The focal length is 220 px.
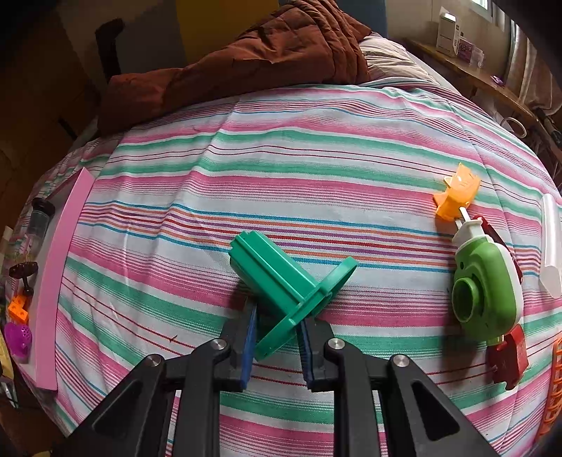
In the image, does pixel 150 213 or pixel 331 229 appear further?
pixel 150 213

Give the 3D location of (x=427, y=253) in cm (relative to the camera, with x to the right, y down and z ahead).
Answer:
(11.2, 0.6, 13.1)

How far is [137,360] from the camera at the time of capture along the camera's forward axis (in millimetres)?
119

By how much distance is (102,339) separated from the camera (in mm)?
126

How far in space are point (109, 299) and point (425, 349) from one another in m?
0.25

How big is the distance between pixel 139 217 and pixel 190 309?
113mm

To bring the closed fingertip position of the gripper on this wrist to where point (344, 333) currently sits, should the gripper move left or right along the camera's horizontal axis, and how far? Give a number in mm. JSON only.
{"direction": "right", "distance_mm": 40}

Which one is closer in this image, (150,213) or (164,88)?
(150,213)

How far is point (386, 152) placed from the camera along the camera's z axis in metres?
0.18

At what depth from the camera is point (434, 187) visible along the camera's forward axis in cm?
15.3

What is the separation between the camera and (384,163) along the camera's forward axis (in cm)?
17.1

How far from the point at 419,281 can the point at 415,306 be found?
1.8 centimetres

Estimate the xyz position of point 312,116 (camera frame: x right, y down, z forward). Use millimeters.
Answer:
(40, -144, 208)

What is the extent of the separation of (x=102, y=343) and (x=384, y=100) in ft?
1.37

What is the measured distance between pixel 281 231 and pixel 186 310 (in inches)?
3.49

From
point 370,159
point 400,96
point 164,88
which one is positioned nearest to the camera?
point 370,159

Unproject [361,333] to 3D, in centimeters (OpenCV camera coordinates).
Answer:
(5.2, 5.4, 11.6)

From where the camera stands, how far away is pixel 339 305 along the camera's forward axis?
12.5 cm

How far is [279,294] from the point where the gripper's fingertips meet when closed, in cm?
2.7

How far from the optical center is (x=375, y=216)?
150mm

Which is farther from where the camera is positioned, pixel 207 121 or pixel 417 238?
pixel 207 121

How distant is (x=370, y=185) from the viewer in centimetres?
16.3

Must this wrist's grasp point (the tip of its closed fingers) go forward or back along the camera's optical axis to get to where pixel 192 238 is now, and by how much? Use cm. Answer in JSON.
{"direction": "forward", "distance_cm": 3.3}

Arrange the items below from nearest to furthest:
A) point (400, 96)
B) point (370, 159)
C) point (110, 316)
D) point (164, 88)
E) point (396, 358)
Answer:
point (396, 358) → point (110, 316) → point (370, 159) → point (400, 96) → point (164, 88)

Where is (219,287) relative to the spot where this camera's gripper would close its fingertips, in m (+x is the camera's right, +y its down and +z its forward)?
(-0.040, -0.008, 0.012)

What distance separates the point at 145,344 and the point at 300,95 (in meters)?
0.32

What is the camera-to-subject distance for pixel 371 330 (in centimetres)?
11.6
